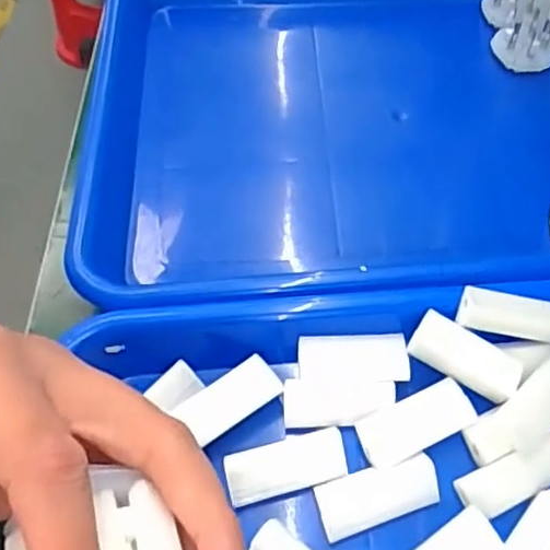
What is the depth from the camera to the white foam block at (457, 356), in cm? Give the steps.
Edges: (415, 329), (517, 388)
Physical size parallel to the image plane ≈ 4.9 cm
Size in pixels = sqrt((517 - 415)^2 + (388 - 329)^2) = 118 px
Focal length ≈ 650 px
Distance from the camera = focal length * physical size / size in pixels = 650 * 4.9 / 118 = 27.0 cm
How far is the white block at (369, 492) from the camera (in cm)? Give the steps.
Edges: (320, 516), (436, 472)
Physical size parallel to the image plane ≈ 4.8 cm
Size in pixels = sqrt((436 - 320)^2 + (516 - 472)^2) = 124 px
Distance from the camera = focal length * physical size / size in pixels = 650 * 4.8 / 124 = 25.2 cm
